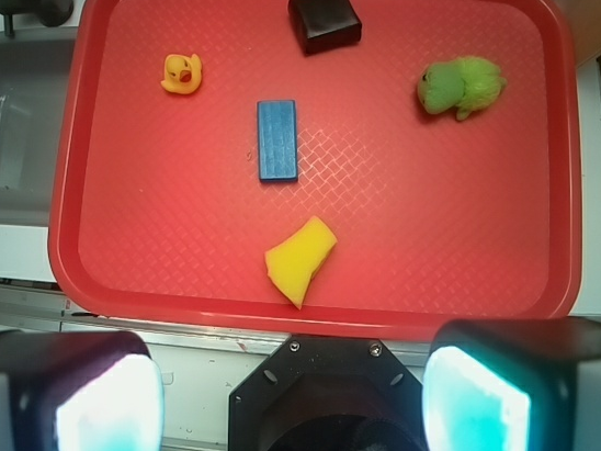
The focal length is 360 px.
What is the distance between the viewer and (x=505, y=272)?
28.3cm

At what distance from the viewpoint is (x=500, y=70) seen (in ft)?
0.976

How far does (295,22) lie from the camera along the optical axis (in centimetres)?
28.7

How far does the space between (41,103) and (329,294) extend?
296mm

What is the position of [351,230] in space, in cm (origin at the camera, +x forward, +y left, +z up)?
(28.4, -4.0, -0.4)

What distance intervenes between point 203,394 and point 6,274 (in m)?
0.194

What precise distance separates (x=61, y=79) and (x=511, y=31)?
0.392 meters

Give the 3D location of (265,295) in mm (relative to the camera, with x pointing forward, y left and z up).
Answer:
(278, 26, -54)

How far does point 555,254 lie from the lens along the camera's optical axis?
280 millimetres

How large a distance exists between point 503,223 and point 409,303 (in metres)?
0.098

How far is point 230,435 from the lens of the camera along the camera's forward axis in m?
0.261

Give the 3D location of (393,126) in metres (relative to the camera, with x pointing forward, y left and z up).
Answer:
(0.291, -0.074, 0.079)

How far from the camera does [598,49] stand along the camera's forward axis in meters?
0.260

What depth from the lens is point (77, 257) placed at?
276 millimetres

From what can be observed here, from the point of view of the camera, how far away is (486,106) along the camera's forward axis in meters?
0.279

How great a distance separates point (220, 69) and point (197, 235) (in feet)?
0.453

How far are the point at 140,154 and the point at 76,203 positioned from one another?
0.066 metres

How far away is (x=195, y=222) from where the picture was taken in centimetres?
28.2
